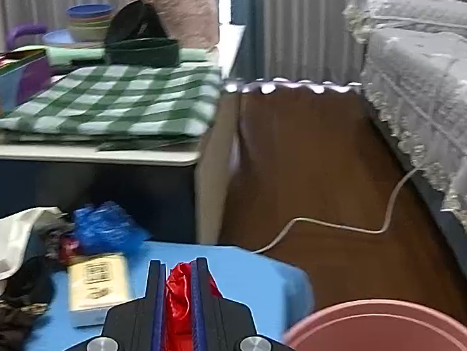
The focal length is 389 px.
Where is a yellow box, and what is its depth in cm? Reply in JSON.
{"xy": [98, 286], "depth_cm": 32.7}
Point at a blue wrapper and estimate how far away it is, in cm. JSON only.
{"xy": [108, 229], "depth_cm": 36.5}
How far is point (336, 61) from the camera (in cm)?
200.4
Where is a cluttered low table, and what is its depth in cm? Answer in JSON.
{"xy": [51, 143], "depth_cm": 41.9}
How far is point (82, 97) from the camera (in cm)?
52.2
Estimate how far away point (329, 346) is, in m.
0.36
